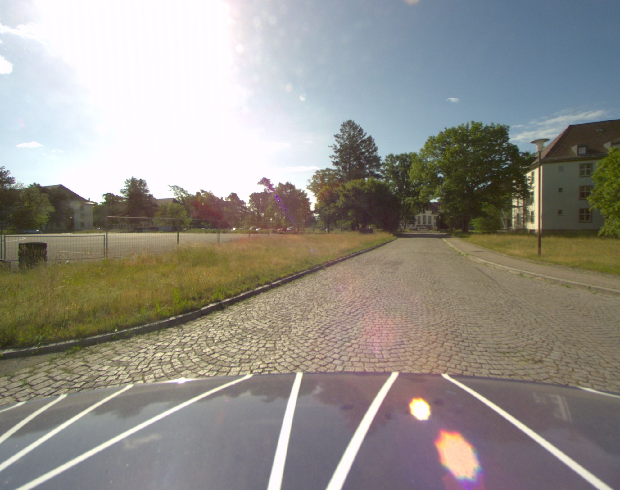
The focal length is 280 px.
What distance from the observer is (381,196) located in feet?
169

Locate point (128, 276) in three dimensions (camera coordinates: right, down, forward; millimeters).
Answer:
(-5399, 918, 8242)

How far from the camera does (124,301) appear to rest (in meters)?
5.68

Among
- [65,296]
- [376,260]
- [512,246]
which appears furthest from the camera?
[512,246]

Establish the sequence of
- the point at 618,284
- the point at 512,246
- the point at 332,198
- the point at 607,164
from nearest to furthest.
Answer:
the point at 618,284 < the point at 512,246 < the point at 607,164 < the point at 332,198

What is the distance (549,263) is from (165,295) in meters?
13.9

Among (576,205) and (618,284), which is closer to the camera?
(618,284)

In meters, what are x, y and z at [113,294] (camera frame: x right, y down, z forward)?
(-4.33, 1.09, 6.11)

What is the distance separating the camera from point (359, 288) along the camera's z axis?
810 cm

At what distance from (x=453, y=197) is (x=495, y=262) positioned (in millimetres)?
33645

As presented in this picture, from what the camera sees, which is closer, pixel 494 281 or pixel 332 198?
pixel 494 281

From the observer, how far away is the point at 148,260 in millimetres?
9836

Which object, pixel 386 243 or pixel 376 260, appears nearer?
pixel 376 260

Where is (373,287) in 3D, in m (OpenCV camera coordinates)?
(1.76, 1.17, 8.05)

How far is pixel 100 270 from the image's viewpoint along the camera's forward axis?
8807mm

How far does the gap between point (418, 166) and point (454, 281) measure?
44.4 metres

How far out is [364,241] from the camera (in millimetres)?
26229

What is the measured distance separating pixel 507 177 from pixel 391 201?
59.1 feet

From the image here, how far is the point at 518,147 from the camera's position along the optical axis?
4052 cm

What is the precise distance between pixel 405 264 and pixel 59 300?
12.3 m

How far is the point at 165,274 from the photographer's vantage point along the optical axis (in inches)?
342

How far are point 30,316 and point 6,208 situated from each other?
97.5 metres

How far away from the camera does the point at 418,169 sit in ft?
157
